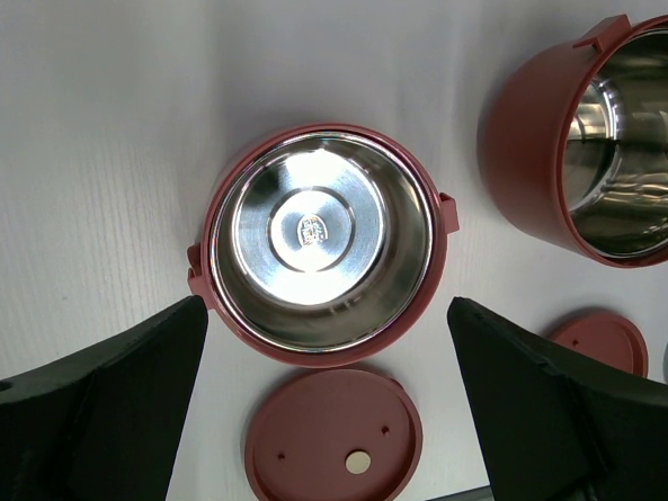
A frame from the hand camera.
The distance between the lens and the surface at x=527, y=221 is 29.4 centimetres.
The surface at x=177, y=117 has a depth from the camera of 27.0 centimetres.
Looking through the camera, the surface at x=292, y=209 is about 30.1 centimetres away.
